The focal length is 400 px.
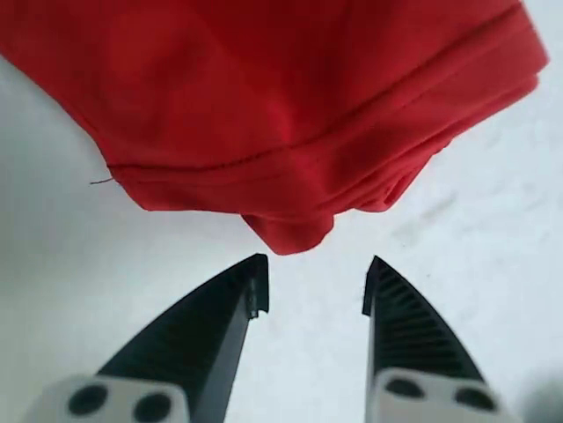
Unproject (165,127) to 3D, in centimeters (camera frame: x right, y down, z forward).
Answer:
(-3.8, -2.6, 12.2)

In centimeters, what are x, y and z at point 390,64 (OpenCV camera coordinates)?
(2.8, -4.1, 11.1)

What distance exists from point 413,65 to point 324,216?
0.170ft

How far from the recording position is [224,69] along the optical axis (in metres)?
0.121

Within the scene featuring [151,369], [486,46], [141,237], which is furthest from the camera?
[141,237]

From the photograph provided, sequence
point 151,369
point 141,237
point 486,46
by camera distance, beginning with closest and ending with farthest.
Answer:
point 151,369, point 486,46, point 141,237

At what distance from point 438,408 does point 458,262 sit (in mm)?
102

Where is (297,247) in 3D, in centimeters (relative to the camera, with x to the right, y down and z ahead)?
(0.3, 1.2, 13.8)

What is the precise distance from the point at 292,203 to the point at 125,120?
58 mm

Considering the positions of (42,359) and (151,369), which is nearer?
(151,369)

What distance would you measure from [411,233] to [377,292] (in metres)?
0.055

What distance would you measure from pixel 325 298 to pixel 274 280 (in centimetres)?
2.2

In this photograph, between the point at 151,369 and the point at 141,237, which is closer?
the point at 151,369

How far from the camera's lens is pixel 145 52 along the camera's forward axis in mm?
118

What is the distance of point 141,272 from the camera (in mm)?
151

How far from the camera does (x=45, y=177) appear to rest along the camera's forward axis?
139 millimetres

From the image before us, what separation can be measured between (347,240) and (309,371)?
0.060m

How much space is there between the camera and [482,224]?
0.521 feet

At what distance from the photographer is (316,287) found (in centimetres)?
16.0

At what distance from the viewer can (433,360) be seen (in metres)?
0.084

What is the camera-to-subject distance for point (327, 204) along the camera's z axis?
12.8 centimetres

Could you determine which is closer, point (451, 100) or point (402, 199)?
point (451, 100)

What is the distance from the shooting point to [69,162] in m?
0.138
